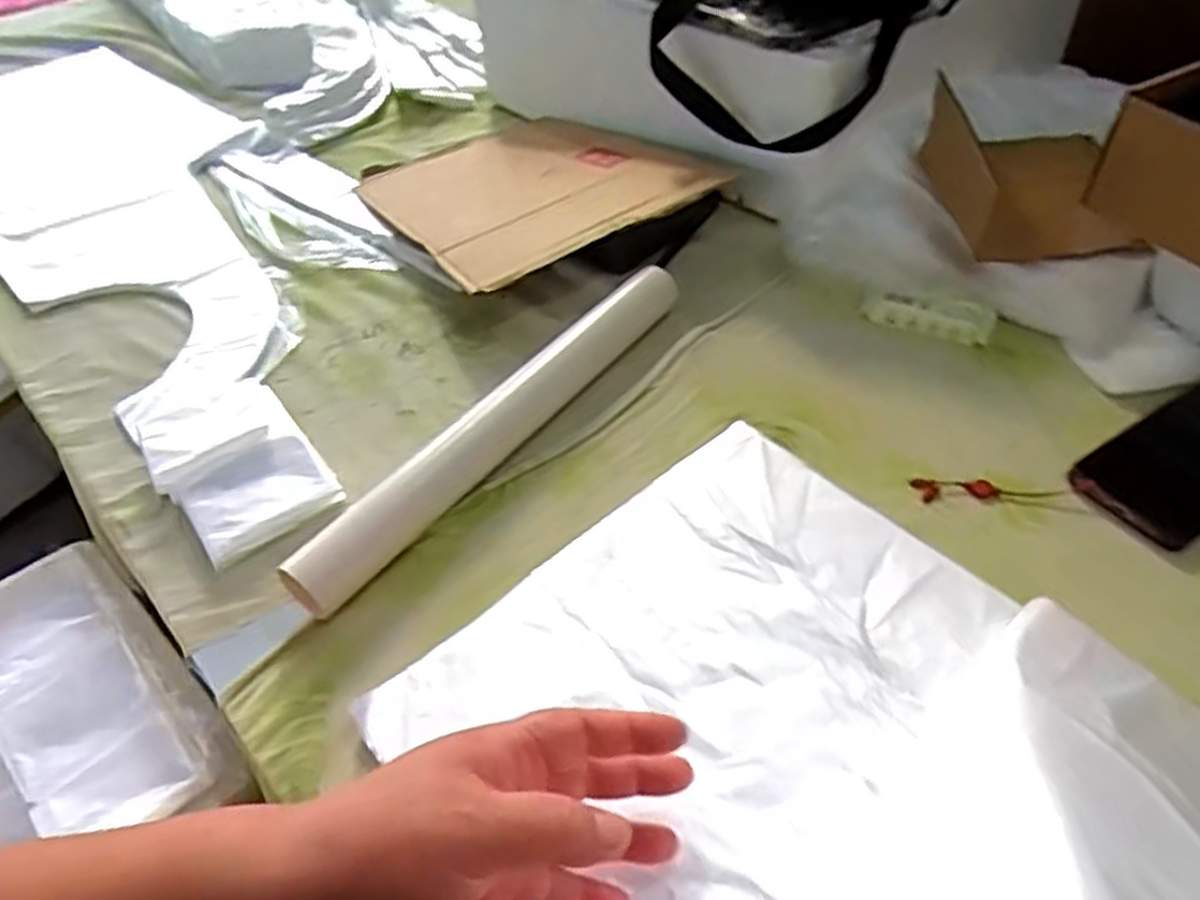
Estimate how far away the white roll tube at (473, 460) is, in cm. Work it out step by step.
Edge pixels: (297, 598), (668, 272)
Physical span ≈ 34.5 cm
Span in pixels = √((668 − 297)² + (598 − 272)²) = 494 px
Focal length ≈ 830 px
Depth = focal length × physical span ÷ span in pixels = 830 × 34.5 ÷ 494 = 58.0 cm
